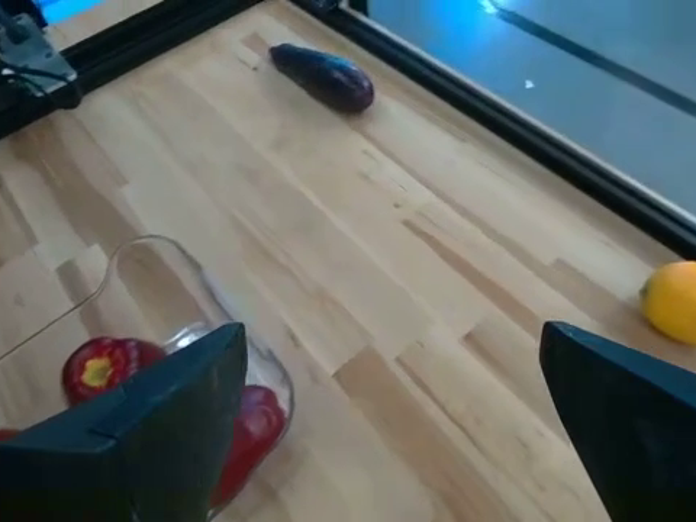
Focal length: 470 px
### Work out whether the spot at (574,334) or the spot at (181,97) is the more distant one. Tell me briefly.
Probably the spot at (181,97).

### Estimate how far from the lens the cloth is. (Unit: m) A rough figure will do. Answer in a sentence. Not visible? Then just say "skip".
skip

### Between the spot at (212,358) and the eggplant located at (324,76), what's the distance (m)? A rough figure will do. Answer in a sentence. Not visible? Then just say "skip".
That's roughly 0.46 metres.

### Depth check: is the spot at (628,29) in front of the spot at (602,224) from the camera's point of view? Return a boolean.
False

